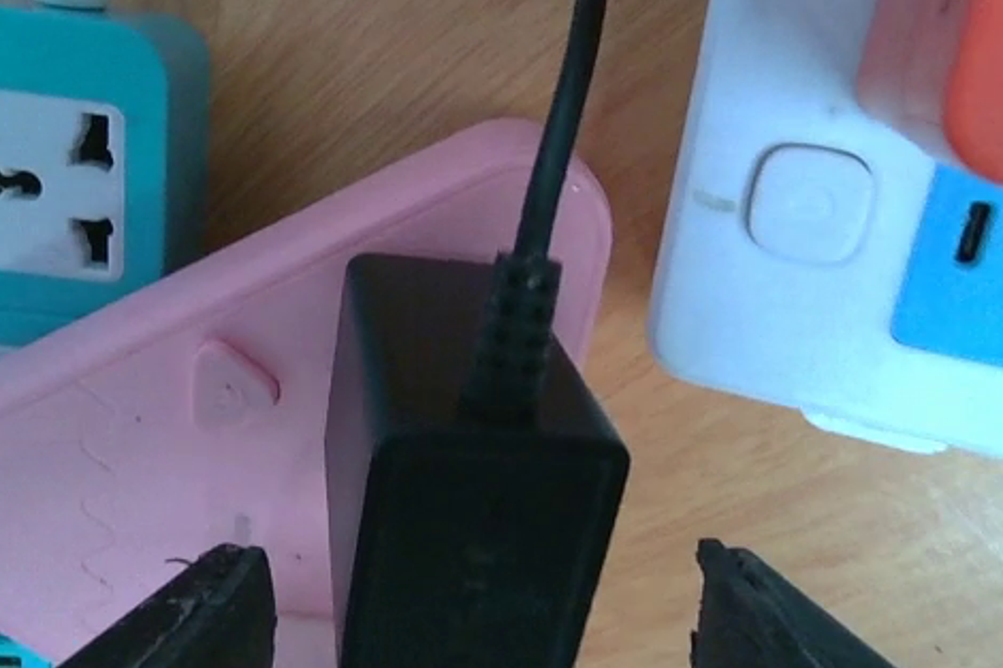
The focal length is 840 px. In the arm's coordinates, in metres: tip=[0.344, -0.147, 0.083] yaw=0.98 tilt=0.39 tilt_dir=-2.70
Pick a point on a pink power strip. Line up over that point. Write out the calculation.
Pink power strip: pixel (120, 453)
Going straight down, the gripper lands at: (481, 592)
Error right in the image ≈ -0.070 m
Error up in the image ≈ -0.003 m
Image right, in the arm's axes = (cos(yaw), sin(yaw)) = (cos(0.98), sin(0.98)) = (0.557, 0.830)
Image up, in the arm's axes = (-sin(yaw), cos(yaw)) = (-0.830, 0.557)
Move = error right · image right + error up · image up = -0.070 · (0.557, 0.830) + (-0.003) · (-0.830, 0.557) = (-0.037, -0.060) m
Goal = tip + move = (0.344, -0.147) + (-0.037, -0.060) = (0.307, -0.207) m
Distance to move = √((-0.037)² + (-0.060)²) = 0.070 m
Already lined up (within 0.02 m)? 0.070 ≥ 0.02, so no
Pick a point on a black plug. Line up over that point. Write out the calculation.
Black plug: pixel (479, 498)
Going straight down, the gripper lands at: (481, 592)
Error right in the image ≈ 0.004 m
Error up in the image ≈ 0.018 m
Image right, in the arm's axes = (cos(yaw), sin(yaw)) = (cos(0.98), sin(0.98)) = (0.557, 0.830)
Image up, in the arm's axes = (-sin(yaw), cos(yaw)) = (-0.830, 0.557)
Move = error right · image right + error up · image up = 0.004 · (0.557, 0.830) + 0.018 · (-0.830, 0.557) = (-0.013, 0.013) m
Goal = tip + move = (0.344, -0.147) + (-0.013, 0.013) = (0.331, -0.134) m
Distance to move = √((-0.013)² + 0.013²) = 0.018 m
Already lined up (within 0.02 m)? 0.018 < 0.02, so yes
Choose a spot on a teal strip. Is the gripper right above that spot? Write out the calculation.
Teal strip: pixel (33, 197)
Going straight down, the gripper lands at: (481, 592)
Error right in the image ≈ -0.102 m
Error up in the image ≈ 0.035 m
Image right, in the arm's axes = (cos(yaw), sin(yaw)) = (cos(0.98), sin(0.98)) = (0.557, 0.830)
Image up, in the arm's axes = (-sin(yaw), cos(yaw)) = (-0.830, 0.557)
Move = error right · image right + error up · image up = -0.102 · (0.557, 0.830) + 0.035 · (-0.830, 0.557) = (-0.086, -0.065) m
Goal = tip + move = (0.344, -0.147) + (-0.086, -0.065) = (0.258, -0.212) m
Distance to move = √((-0.086)² + (-0.065)²) = 0.108 m
Lined up (within 0.02 m)? 0.108 ≥ 0.02, so no
